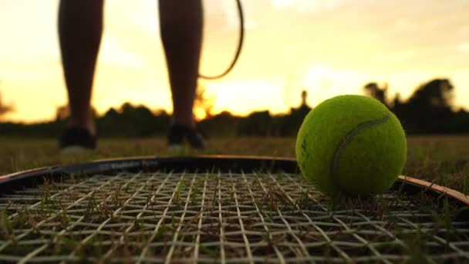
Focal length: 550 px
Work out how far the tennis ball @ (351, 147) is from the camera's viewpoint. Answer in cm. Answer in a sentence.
From the lens, the tennis ball @ (351, 147) is about 32.6 centimetres away.
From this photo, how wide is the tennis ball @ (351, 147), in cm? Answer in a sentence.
The real-world width of the tennis ball @ (351, 147) is close to 6.7 centimetres.
